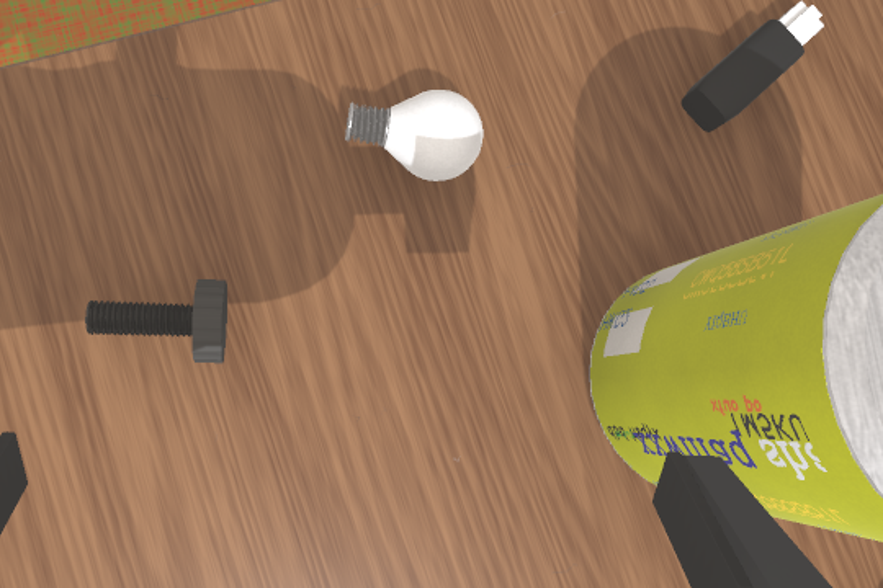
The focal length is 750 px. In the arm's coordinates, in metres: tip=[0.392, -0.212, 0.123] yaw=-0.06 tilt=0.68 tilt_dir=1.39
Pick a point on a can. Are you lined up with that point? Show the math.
Can: pixel (759, 368)
Spot straight below the gripper: (308, 435)
Error right in the image ≈ 0.087 m
Error up in the image ≈ 0.019 m
Image right, in the arm's axes = (cos(yaw), sin(yaw)) = (cos(-0.06), sin(-0.06)) = (0.998, -0.060)
Image up, in the arm's axes = (-sin(yaw), cos(yaw)) = (0.060, 0.998)
Move = error right · image right + error up · image up = 0.087 · (0.998, -0.060) + 0.019 · (0.060, 0.998) = (0.088, 0.014) m
Goal = tip + move = (0.392, -0.212) + (0.088, 0.014) = (0.480, -0.198) m
Length of the move = √(0.088² + 0.014²) = 0.089 m
Lined up (within 0.02 m)? 0.089 ≥ 0.02, so no
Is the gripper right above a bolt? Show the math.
Bolt: pixel (170, 319)
Spot straight below the gripper: (308, 435)
Error right in the image ≈ -0.041 m
Error up in the image ≈ 0.032 m
Image right, in the arm's axes = (cos(yaw), sin(yaw)) = (cos(-0.06), sin(-0.06)) = (0.998, -0.060)
Image up, in the arm's axes = (-sin(yaw), cos(yaw)) = (0.060, 0.998)
Move = error right · image right + error up · image up = -0.041 · (0.998, -0.060) + 0.032 · (0.060, 0.998) = (-0.039, 0.034) m
Goal = tip + move = (0.392, -0.212) + (-0.039, 0.034) = (0.353, -0.178) m
Length of the move = √((-0.039)² + 0.034²) = 0.052 m
Lined up (within 0.02 m)? 0.052 ≥ 0.02, so no
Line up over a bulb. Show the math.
Bulb: pixel (422, 133)
Spot straight below the gripper: (308, 435)
Error right in the image ≈ 0.029 m
Error up in the image ≈ 0.088 m
Image right, in the arm's axes = (cos(yaw), sin(yaw)) = (cos(-0.06), sin(-0.06)) = (0.998, -0.060)
Image up, in the arm's axes = (-sin(yaw), cos(yaw)) = (0.060, 0.998)
Move = error right · image right + error up · image up = 0.029 · (0.998, -0.060) + 0.088 · (0.060, 0.998) = (0.034, 0.086) m
Goal = tip + move = (0.392, -0.212) + (0.034, 0.086) = (0.426, -0.126) m
Length of the move = √(0.034² + 0.086²) = 0.092 m
Already lined up (within 0.02 m)? 0.092 ≥ 0.02, so no
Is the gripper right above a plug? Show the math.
Plug: pixel (751, 67)
Spot straight below the gripper: (308, 435)
Error right in the image ≈ 0.140 m
Error up in the image ≈ 0.123 m
Image right, in the arm's axes = (cos(yaw), sin(yaw)) = (cos(-0.06), sin(-0.06)) = (0.998, -0.060)
Image up, in the arm's axes = (-sin(yaw), cos(yaw)) = (0.060, 0.998)
Move = error right · image right + error up · image up = 0.140 · (0.998, -0.060) + 0.123 · (0.060, 0.998) = (0.147, 0.114) m
Goal = tip + move = (0.392, -0.212) + (0.147, 0.114) = (0.539, -0.098) m
Length of the move = √(0.147² + 0.114²) = 0.186 m
Lined up (within 0.02 m)? 0.186 ≥ 0.02, so no
